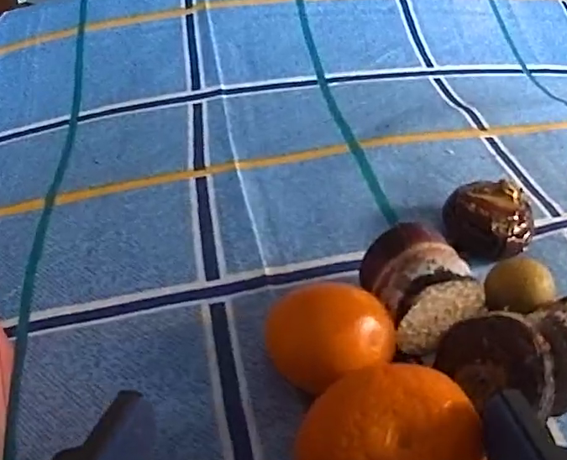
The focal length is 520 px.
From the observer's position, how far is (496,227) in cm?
18.5

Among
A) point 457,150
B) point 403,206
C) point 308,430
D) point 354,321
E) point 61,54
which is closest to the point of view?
point 308,430

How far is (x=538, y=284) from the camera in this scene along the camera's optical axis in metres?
0.154

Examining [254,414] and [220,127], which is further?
[220,127]

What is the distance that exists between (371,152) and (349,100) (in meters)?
0.060

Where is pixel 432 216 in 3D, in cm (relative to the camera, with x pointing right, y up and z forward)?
(6.5, 0.6, 22.0)

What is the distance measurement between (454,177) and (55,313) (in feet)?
0.624

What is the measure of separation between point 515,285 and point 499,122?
156 millimetres

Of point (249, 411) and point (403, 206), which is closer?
point (249, 411)

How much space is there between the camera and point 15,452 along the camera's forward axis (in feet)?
0.458

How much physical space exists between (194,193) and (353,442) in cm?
15.6

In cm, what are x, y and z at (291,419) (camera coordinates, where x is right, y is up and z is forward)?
(0.2, -5.6, 14.6)

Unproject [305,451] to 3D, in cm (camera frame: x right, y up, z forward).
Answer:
(0.5, -5.2, 11.3)

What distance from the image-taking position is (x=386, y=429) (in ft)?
0.349

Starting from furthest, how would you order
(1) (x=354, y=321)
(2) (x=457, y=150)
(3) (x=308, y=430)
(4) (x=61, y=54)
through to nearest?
(4) (x=61, y=54) → (2) (x=457, y=150) → (1) (x=354, y=321) → (3) (x=308, y=430)

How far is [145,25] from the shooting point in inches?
12.93

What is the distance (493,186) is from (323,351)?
0.109 meters

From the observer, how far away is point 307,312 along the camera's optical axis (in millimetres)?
144

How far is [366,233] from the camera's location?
0.211 meters

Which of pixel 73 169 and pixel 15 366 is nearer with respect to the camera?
pixel 15 366

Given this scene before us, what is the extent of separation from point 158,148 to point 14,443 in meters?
0.172

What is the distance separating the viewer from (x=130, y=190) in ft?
0.797

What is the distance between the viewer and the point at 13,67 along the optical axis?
0.311 meters
